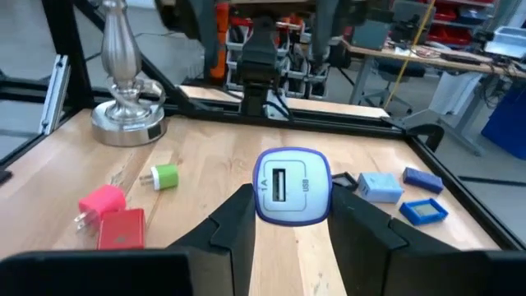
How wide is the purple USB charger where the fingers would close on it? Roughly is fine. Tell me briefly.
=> It's about 1 inch across.
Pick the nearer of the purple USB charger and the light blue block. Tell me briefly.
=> It looks like the purple USB charger is nearer.
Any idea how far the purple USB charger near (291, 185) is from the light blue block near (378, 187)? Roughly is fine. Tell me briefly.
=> 14 inches
